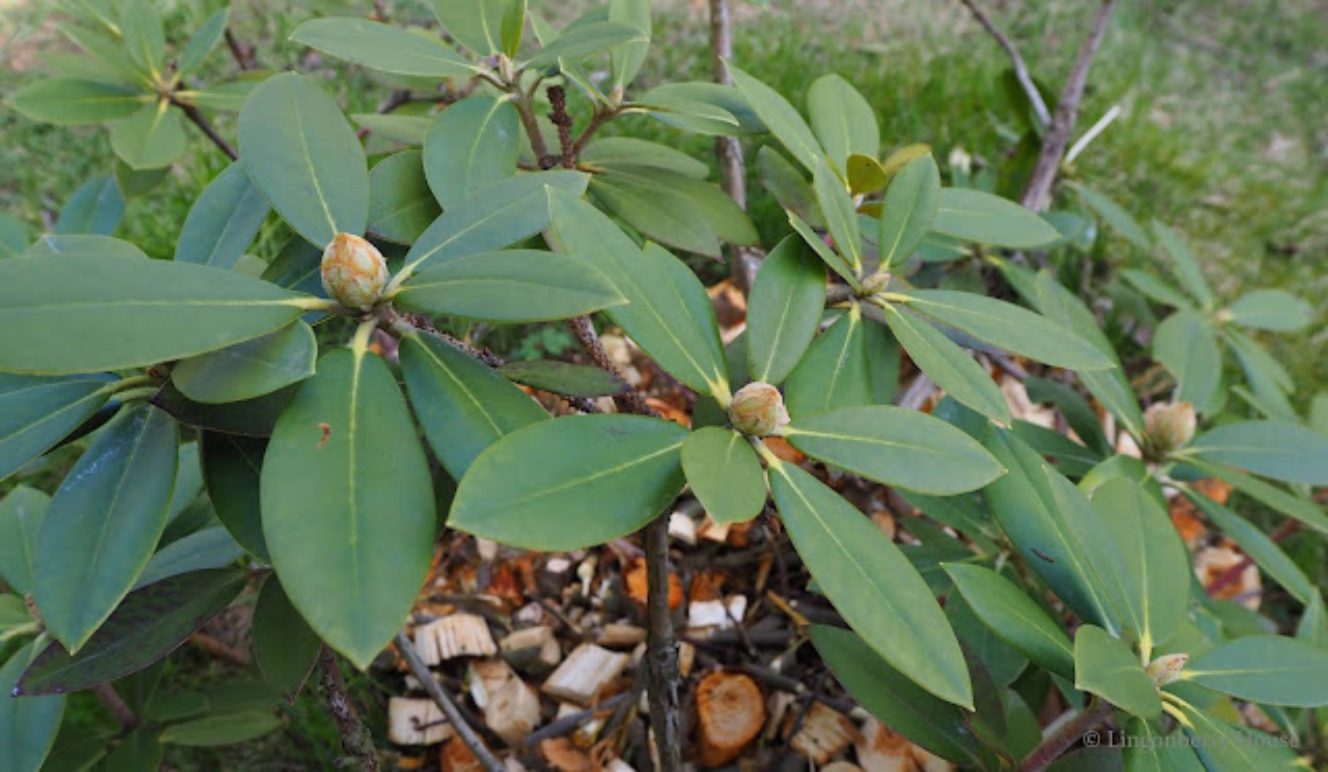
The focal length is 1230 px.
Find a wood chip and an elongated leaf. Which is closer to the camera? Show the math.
Wood chip: at (586, 673), depth ~ 79.5 cm
Elongated leaf: at (349, 503), depth ~ 41.3 cm
Comparison: 41.3 < 79.5
Closer to the camera: elongated leaf
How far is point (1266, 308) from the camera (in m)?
0.866
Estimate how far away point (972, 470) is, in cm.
45.5
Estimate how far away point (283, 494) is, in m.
0.408
